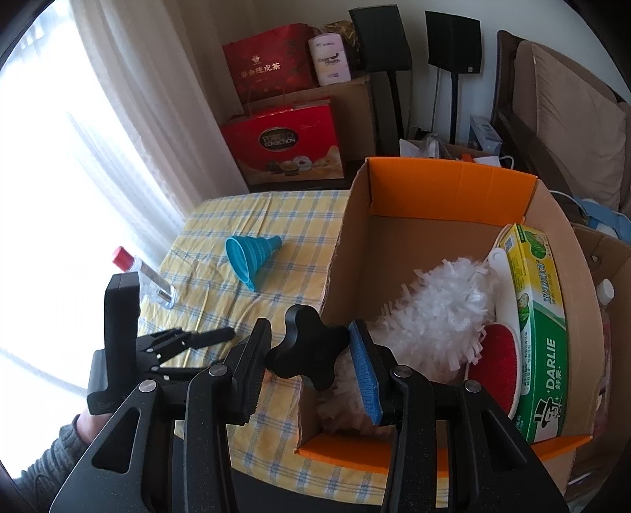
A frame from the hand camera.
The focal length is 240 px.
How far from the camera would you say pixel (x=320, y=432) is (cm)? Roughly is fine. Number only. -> 16
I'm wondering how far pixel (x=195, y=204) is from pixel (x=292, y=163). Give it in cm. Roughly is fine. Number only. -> 31
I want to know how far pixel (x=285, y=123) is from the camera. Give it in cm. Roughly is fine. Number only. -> 56
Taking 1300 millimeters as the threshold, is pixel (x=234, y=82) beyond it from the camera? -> No.
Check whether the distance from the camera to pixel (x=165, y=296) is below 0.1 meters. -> No.
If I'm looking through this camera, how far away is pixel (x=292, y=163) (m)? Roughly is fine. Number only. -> 0.67
